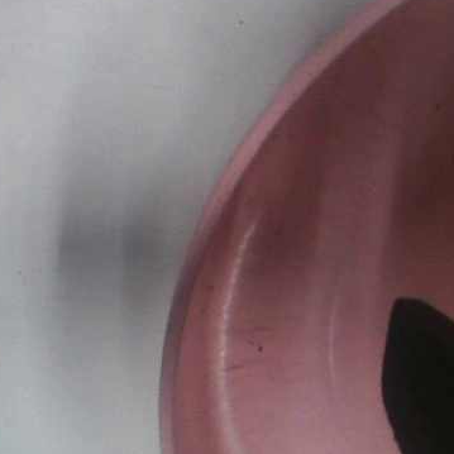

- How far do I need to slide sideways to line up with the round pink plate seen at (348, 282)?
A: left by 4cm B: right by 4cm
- B
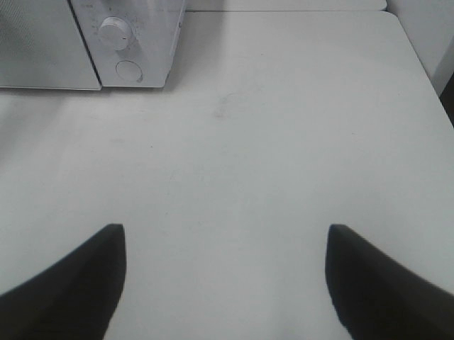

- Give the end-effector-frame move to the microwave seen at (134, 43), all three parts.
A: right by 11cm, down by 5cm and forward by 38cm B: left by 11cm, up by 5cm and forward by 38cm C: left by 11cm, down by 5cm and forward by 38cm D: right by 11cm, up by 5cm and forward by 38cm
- B
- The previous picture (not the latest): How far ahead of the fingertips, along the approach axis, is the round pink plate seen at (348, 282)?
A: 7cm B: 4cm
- B
